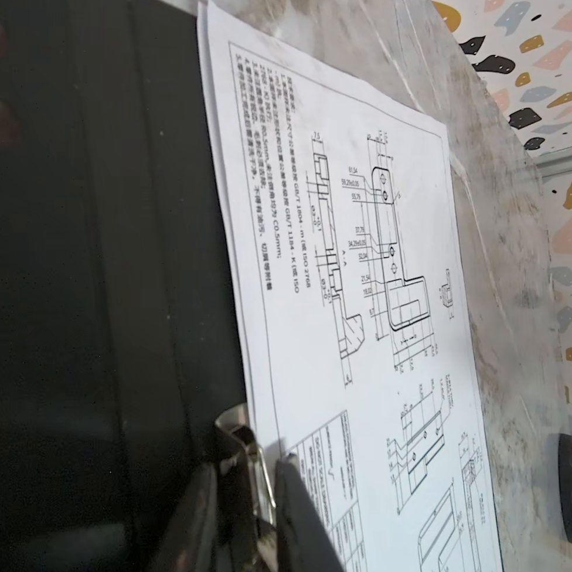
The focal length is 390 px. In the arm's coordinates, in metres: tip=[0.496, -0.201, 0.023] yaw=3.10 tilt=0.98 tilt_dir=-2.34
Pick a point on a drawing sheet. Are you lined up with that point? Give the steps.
Drawing sheet: pixel (329, 160)
Going straight down, the gripper lands at: (240, 491)
Gap right in the image ≈ 0.054 m
Gap up in the image ≈ 0.099 m
Image right, in the arm's axes = (cos(yaw), sin(yaw)) = (cos(3.10), sin(3.10)) = (-0.999, 0.042)
Image up, in the arm's axes = (-sin(yaw), cos(yaw)) = (-0.042, -0.999)
Move = gap right * image right + gap up * image up = 0.054 * (-0.999, 0.042) + 0.099 * (-0.042, -0.999) = (-0.058, -0.097) m
Goal = tip + move = (0.496, -0.201) + (-0.058, -0.097) = (0.438, -0.298) m
Length of the move = sqrt((-0.058)^2 + (-0.097)^2) = 0.113 m
Lined up (within 0.02 m)? 0.113 >= 0.02, so no
